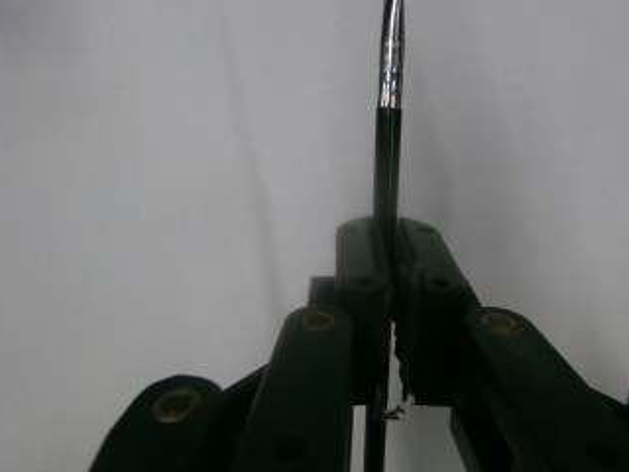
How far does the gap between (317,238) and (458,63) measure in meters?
0.106

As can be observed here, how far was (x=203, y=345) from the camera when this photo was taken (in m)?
0.174

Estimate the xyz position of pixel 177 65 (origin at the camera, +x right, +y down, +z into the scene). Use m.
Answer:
(-0.059, -0.074, 0.190)

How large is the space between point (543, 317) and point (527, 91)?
10.5 centimetres

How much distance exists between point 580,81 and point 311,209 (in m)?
0.144

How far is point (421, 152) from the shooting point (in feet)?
0.617

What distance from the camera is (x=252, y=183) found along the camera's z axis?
0.602 feet

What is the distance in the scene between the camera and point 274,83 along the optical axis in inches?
7.48

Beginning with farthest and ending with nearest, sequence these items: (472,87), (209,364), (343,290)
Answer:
(472,87) > (209,364) > (343,290)

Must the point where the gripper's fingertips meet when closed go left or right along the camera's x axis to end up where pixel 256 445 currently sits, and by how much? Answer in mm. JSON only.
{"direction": "left", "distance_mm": 22}

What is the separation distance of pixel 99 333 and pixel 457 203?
15.7 centimetres

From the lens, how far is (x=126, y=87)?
7.38 inches

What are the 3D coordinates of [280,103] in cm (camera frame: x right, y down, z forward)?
(-1.5, -5.8, 18.9)

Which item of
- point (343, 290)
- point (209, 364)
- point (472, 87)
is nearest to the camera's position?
point (343, 290)

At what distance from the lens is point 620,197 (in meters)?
0.188

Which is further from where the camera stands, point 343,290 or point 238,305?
point 238,305

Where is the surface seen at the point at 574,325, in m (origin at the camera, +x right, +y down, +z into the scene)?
(0.114, 0.039, 0.179)

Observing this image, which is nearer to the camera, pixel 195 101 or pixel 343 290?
pixel 343 290

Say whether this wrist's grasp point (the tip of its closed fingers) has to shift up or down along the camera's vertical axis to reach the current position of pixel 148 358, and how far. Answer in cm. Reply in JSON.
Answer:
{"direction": "down", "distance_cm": 4.2}

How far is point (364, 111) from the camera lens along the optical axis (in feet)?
0.622

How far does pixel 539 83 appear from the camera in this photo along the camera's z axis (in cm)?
19.5

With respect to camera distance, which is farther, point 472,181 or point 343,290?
point 472,181

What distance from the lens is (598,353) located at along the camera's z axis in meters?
0.178

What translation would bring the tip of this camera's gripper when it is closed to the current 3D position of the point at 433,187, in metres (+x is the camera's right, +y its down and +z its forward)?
(0.037, -0.028, 0.074)

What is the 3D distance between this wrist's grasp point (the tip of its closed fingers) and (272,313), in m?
0.077

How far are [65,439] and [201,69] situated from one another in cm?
15.8
